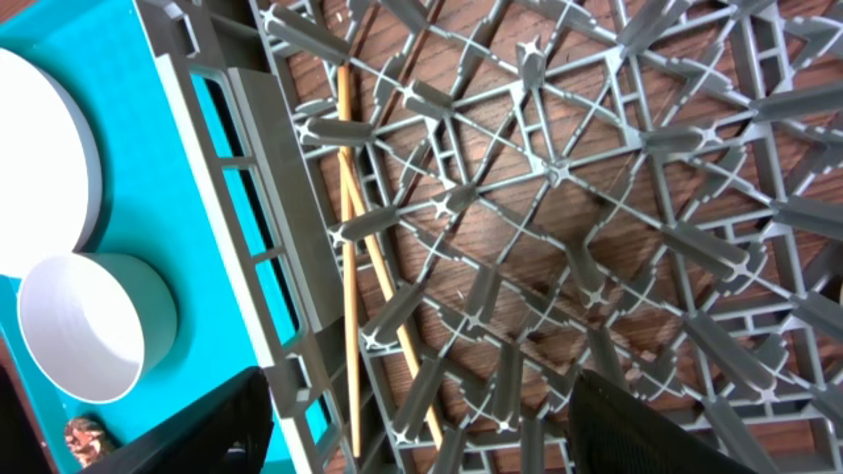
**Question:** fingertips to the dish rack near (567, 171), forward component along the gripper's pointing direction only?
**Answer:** about 172 millimetres

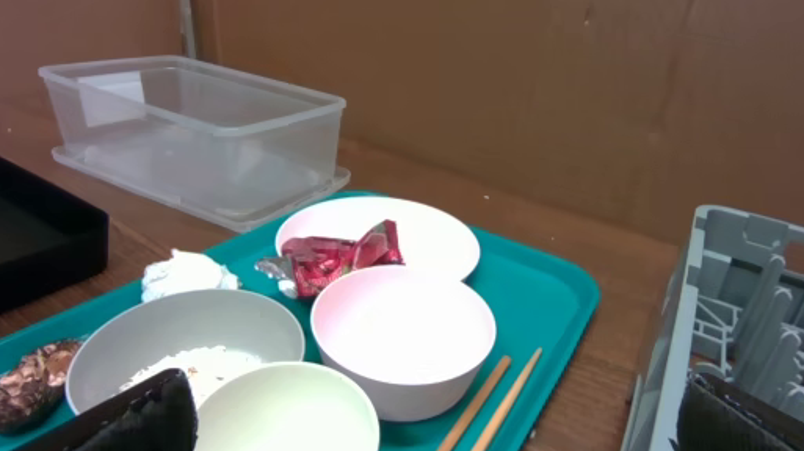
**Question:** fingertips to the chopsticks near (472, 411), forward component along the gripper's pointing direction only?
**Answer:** about 169 millimetres

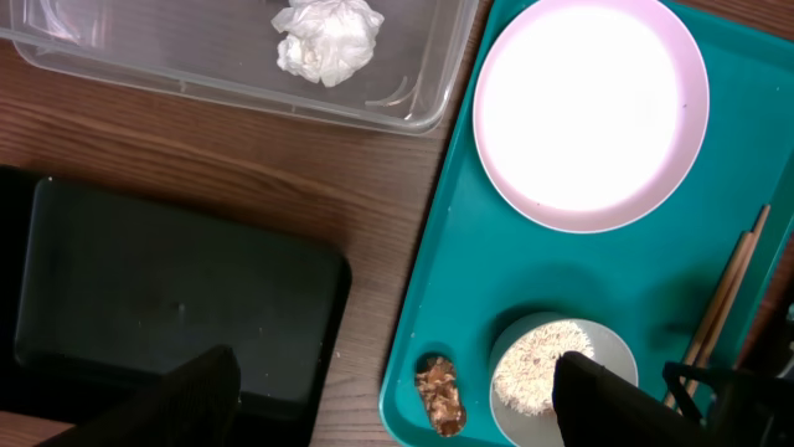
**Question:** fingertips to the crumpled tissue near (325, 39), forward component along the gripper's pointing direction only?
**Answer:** about 232 millimetres

